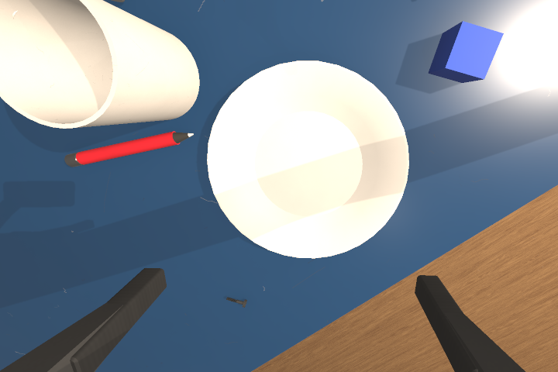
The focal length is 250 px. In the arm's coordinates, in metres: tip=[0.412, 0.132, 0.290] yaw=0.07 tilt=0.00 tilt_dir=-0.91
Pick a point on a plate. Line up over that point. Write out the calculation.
Plate: at (308, 159)
Where the gripper would land: (309, 166)
Offset right in the image ≈ -0.002 m
Offset up in the image ≈ 0.008 m
Image right, in the arm's axes = (cos(yaw), sin(yaw)) = (cos(0.07), sin(0.07)) = (0.998, 0.070)
Image up, in the arm's axes = (-sin(yaw), cos(yaw)) = (-0.070, 0.998)
Move = offset right × image right + offset up × image up = -0.002 × (0.998, 0.070) + 0.008 × (-0.070, 0.998) = (-0.003, 0.008) m
New position = tip + move = (0.412, 0.132) + (-0.003, 0.008) = (0.409, 0.140) m
Length of the move = √((-0.003)² + 0.008²) = 0.009 m
Lined up before moving (within 0.02 m)? 0.009 < 0.02, so yes
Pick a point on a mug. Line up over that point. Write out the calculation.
Mug: at (75, 67)
Where the gripper would land: (309, 166)
Offset right in the image ≈ -0.200 m
Offset up in the image ≈ 0.091 m
Image right, in the arm's axes = (cos(yaw), sin(yaw)) = (cos(0.07), sin(0.07)) = (0.998, 0.070)
Image up, in the arm's axes = (-sin(yaw), cos(yaw)) = (-0.070, 0.998)
Move = offset right × image right + offset up × image up = -0.200 × (0.998, 0.070) + 0.091 × (-0.070, 0.998) = (-0.206, 0.077) m
New position = tip + move = (0.412, 0.132) + (-0.206, 0.077) = (0.206, 0.209) m
Length of the move = √((-0.206)² + 0.077²) = 0.220 m
Lined up before moving (within 0.02 m)? 0.220 ≥ 0.02, so no
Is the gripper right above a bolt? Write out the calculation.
Bolt: at (238, 301)
Where the gripper would land: (309, 166)
Offset right in the image ≈ -0.092 m
Offset up in the image ≈ -0.185 m
Image right, in the arm's axes = (cos(yaw), sin(yaw)) = (cos(0.07), sin(0.07)) = (0.998, 0.070)
Image up, in the arm's axes = (-sin(yaw), cos(yaw)) = (-0.070, 0.998)
Move = offset right × image right + offset up × image up = -0.092 × (0.998, 0.070) + (-0.185) × (-0.070, 0.998) = (-0.079, -0.191) m
New position = tip + move = (0.412, 0.132) + (-0.079, -0.191) = (0.333, -0.059) m
Length of the move = √((-0.079)² + (-0.191)²) = 0.207 m
Lined up (within 0.02 m)? 0.207 ≥ 0.02, so no
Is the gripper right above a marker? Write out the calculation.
Marker: at (125, 148)
Where the gripper would land: (309, 166)
Offset right in the image ≈ -0.195 m
Offset up in the image ≈ 0.017 m
Image right, in the arm's axes = (cos(yaw), sin(yaw)) = (cos(0.07), sin(0.07)) = (0.998, 0.070)
Image up, in the arm's axes = (-sin(yaw), cos(yaw)) = (-0.070, 0.998)
Move = offset right × image right + offset up × image up = -0.195 × (0.998, 0.070) + 0.017 × (-0.070, 0.998) = (-0.196, 0.003) m
New position = tip + move = (0.412, 0.132) + (-0.196, 0.003) = (0.216, 0.135) m
Length of the move = √((-0.196)² + 0.003²) = 0.196 m
Lined up (within 0.02 m)? 0.196 ≥ 0.02, so no
